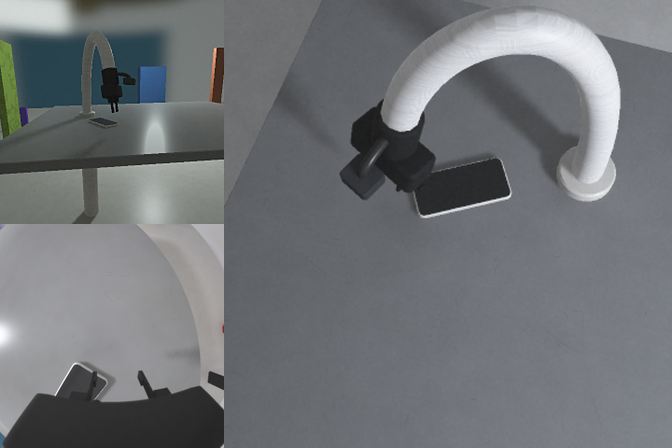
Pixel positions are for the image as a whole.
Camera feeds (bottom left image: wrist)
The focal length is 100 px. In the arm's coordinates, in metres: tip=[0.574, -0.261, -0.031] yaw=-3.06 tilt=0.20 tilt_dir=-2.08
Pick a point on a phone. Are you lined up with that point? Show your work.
Phone: at (80, 382)
Going straight down, the gripper lands at: (110, 358)
Error right in the image: about -0.055 m
Error up in the image: about -0.042 m
Image right, in the arm's axes = (cos(yaw), sin(yaw)) = (cos(-3.06), sin(-3.06)) = (-0.997, -0.082)
Image up, in the arm's axes = (-sin(yaw), cos(yaw)) = (0.082, -0.997)
Move = error right * image right + error up * image up = -0.055 * (-0.997, -0.082) + (-0.042) * (0.082, -0.997) = (0.051, 0.046) m
Goal = tip + move = (0.574, -0.261) + (0.051, 0.046) = (0.625, -0.215) m
Length of the move = sqrt(0.051^2 + 0.046^2) = 0.069 m
Lined up (within 0.02 m)? 0.069 >= 0.02, so no
